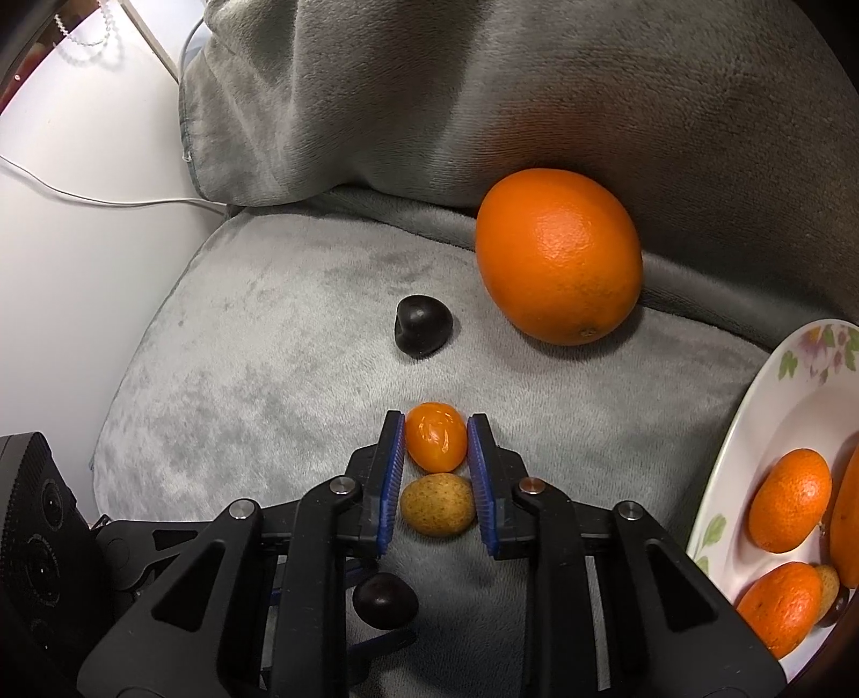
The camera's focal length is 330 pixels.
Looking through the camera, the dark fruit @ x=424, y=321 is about 5 in away.
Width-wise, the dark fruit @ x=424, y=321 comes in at 1 in.
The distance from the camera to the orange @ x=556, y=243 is 4 in.
